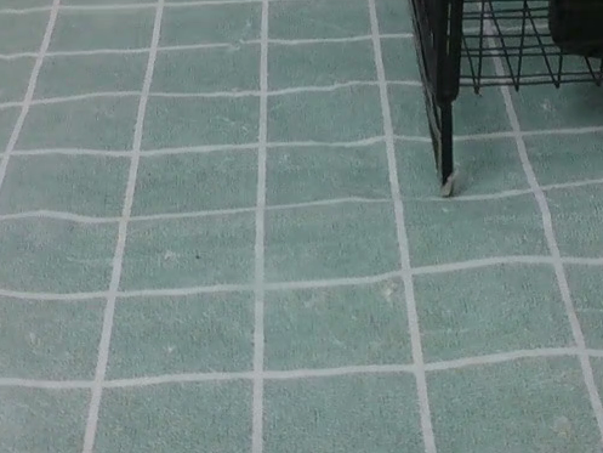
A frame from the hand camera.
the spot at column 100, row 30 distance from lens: 50.8 centimetres
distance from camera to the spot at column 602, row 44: 39.3 centimetres
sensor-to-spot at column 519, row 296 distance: 35.5 centimetres
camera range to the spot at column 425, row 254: 37.5 centimetres
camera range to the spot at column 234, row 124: 44.4 centimetres
